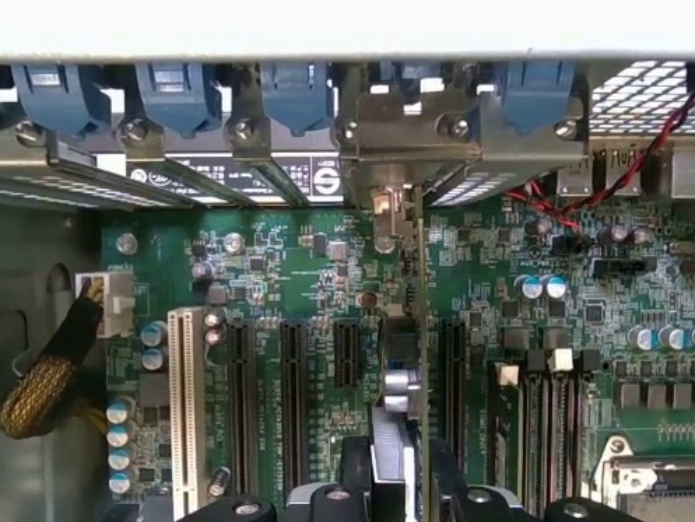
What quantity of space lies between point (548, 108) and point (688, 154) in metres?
0.123

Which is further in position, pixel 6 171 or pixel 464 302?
pixel 464 302

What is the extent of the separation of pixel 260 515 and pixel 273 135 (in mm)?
70

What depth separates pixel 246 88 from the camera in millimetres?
100

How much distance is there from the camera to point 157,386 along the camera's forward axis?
211 millimetres

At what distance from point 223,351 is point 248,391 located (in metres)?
0.018

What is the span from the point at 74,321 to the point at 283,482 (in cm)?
10.3

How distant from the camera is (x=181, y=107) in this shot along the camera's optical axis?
0.093 m

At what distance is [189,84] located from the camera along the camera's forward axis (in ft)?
0.298

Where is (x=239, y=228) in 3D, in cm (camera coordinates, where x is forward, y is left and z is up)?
(21.5, 4.2, 1.2)

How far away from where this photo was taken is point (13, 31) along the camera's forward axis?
6.3 centimetres

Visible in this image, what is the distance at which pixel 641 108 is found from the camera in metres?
0.148

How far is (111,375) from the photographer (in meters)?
0.216

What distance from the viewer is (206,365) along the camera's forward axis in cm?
21.5

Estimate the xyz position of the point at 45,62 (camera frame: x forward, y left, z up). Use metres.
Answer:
(0.065, 0.035, 0.023)

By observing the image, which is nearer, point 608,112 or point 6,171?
point 6,171

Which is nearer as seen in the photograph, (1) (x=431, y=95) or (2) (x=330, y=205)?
(1) (x=431, y=95)
